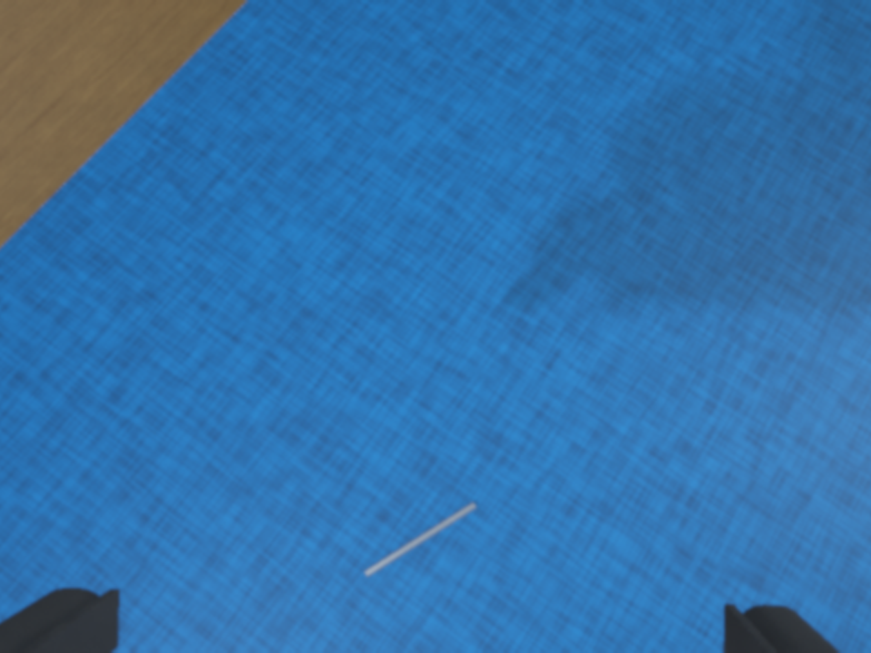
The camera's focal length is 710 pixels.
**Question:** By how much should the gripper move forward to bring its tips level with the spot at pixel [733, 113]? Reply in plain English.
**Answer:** Something like 0.324 m.

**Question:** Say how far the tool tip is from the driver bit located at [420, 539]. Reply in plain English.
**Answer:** About 0.241 m from the driver bit located at [420, 539].

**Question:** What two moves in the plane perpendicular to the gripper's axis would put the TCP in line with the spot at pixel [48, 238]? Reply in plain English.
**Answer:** Approximately 0.235 m left and 0.102 m up.

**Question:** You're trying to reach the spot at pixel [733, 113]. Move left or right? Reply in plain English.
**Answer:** It's right for the spot at pixel [733, 113].

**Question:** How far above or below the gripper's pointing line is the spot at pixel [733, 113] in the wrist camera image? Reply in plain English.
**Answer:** Around 0.188 m up, I think.

